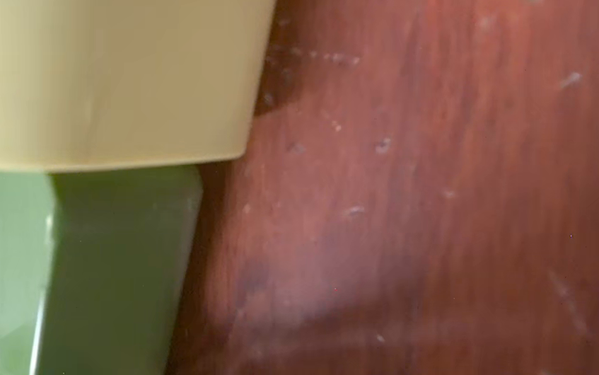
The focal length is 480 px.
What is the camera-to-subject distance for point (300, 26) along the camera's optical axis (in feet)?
0.285

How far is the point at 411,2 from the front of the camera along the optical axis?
79 mm

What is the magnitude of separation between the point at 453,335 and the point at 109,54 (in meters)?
0.062

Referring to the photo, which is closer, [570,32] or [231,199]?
[570,32]

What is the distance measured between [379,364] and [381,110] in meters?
0.039

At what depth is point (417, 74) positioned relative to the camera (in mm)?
79

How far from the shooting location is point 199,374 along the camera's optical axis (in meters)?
0.101

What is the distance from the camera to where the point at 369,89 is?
0.270 feet

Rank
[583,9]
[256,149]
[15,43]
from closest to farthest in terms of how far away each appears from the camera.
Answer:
[15,43]
[583,9]
[256,149]

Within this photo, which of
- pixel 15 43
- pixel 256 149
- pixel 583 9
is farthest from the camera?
pixel 256 149

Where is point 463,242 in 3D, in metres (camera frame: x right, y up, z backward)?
(0.022, -0.008, -0.078)

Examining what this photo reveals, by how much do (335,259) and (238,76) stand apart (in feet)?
0.109

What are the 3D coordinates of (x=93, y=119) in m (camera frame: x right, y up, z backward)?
(-0.027, 0.009, -0.059)

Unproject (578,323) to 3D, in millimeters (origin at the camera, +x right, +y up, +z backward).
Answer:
(34, -17, -73)

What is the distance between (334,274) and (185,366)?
0.042 m

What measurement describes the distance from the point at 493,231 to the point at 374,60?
2.9 centimetres

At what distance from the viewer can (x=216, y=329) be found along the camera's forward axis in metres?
0.099

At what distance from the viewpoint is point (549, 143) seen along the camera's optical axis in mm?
73

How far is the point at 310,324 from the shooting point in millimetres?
89

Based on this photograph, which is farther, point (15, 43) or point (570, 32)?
point (570, 32)

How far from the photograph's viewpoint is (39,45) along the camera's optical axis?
0.052 meters

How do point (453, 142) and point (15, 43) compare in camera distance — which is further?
point (453, 142)
